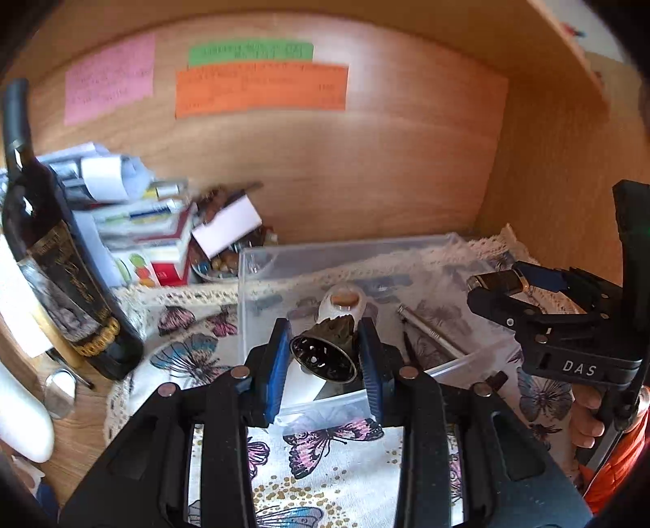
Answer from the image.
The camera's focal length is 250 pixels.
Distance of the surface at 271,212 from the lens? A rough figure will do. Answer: About 13 inches.
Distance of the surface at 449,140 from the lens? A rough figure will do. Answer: About 13 inches.
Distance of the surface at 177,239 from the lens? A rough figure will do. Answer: About 8 inches.
